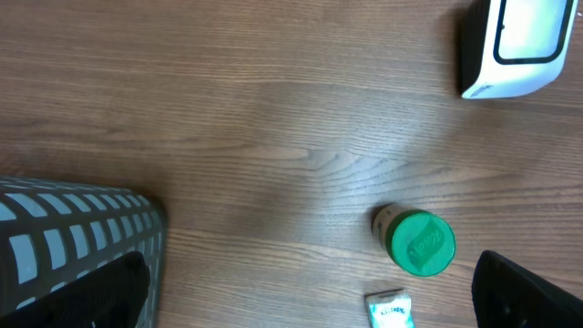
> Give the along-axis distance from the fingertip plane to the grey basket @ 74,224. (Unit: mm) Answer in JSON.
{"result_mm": 91}
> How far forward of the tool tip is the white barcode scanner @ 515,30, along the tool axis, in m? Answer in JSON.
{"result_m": 0.270}
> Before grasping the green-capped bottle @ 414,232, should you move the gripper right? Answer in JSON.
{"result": true}
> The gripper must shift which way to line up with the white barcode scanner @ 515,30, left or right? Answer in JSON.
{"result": "right"}
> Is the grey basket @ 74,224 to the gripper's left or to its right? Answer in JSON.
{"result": "left"}
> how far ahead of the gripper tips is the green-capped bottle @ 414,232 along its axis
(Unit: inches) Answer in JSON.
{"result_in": 6.6}
